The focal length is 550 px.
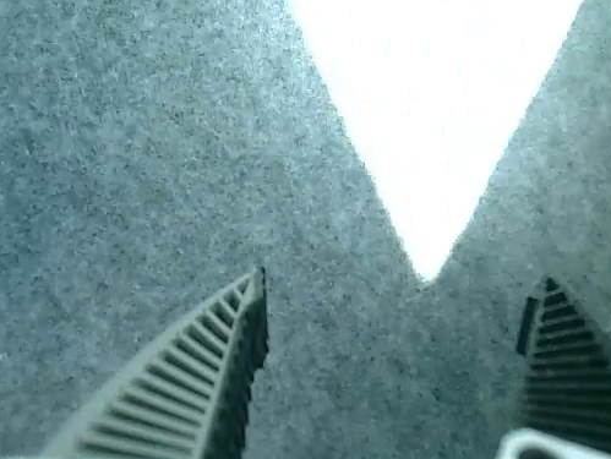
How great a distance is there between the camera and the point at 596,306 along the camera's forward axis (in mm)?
206

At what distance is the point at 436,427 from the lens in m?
0.19

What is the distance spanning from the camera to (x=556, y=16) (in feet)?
0.71

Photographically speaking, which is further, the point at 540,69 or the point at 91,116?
the point at 540,69

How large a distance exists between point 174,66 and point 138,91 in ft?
0.05

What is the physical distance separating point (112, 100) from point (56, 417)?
0.11m

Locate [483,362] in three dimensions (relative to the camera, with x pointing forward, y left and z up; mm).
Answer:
(198, -64, -48)

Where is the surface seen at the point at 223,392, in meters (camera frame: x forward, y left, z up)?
(0.093, 0.014, -0.027)

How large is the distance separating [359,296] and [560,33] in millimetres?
133

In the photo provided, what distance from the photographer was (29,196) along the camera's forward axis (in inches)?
7.39

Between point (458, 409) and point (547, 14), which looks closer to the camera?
point (458, 409)

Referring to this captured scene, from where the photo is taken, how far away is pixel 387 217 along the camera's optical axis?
20.0 centimetres

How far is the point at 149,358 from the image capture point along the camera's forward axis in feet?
0.32

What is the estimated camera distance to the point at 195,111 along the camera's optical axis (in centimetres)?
19.7

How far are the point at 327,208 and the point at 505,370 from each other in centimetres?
8.7

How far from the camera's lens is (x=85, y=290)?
0.19 meters

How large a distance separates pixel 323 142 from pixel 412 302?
2.61 inches

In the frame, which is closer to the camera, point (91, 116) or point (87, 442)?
point (87, 442)

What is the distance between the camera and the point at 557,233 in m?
0.21

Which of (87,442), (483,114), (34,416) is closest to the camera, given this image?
(87,442)

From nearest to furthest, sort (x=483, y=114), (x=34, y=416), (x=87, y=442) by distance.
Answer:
1. (x=87, y=442)
2. (x=34, y=416)
3. (x=483, y=114)

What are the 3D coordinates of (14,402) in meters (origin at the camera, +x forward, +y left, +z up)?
(0.180, 0.091, -0.054)

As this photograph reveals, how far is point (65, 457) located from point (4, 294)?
0.12 m
